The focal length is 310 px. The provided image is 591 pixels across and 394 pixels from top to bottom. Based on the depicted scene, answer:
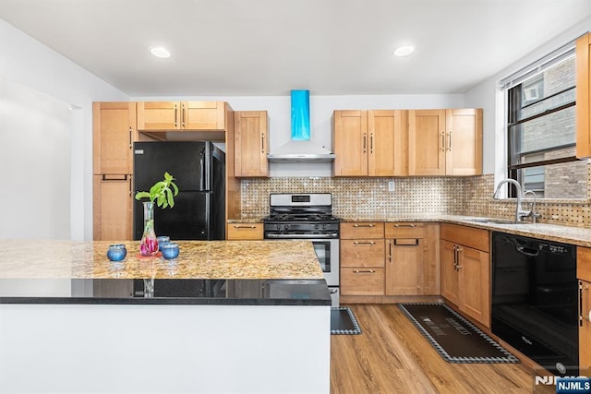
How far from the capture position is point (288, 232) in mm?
3305

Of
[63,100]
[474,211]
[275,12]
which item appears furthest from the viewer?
[474,211]

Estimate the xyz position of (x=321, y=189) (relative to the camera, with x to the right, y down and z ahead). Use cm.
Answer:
(33, -9, 390)

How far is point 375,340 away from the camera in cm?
249

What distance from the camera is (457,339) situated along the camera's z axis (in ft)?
8.18

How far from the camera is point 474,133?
3.53 meters

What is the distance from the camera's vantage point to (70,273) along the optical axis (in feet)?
3.69

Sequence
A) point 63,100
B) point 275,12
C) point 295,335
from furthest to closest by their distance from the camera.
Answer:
point 63,100, point 275,12, point 295,335

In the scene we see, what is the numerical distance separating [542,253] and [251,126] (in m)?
2.87

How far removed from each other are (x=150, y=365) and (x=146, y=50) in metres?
2.59

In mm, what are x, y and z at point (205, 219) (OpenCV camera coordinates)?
(-869, 214, 2992)

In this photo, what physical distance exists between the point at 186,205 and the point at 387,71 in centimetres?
239

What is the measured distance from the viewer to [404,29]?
2.32 meters

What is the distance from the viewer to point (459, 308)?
2.92 m

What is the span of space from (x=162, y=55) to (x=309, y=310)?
2690 millimetres

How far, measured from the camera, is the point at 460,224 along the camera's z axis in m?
2.85

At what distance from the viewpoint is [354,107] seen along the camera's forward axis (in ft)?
12.8

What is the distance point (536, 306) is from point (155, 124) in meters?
3.65

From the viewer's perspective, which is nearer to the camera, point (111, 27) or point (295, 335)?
point (295, 335)

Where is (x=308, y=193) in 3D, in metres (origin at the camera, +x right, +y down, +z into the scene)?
(0.17, -0.05, 3.88)

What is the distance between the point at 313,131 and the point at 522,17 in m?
2.25

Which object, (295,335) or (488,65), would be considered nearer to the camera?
(295,335)
